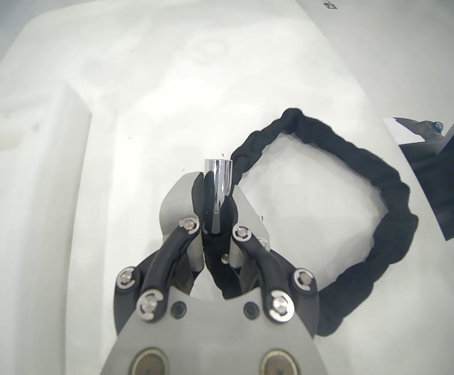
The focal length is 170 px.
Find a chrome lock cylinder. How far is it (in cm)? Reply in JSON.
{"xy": [217, 178], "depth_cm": 11.2}
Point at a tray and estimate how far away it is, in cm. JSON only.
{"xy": [35, 124], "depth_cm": 17.0}
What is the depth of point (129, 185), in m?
0.18
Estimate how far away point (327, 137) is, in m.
0.18
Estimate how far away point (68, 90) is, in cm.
17.7
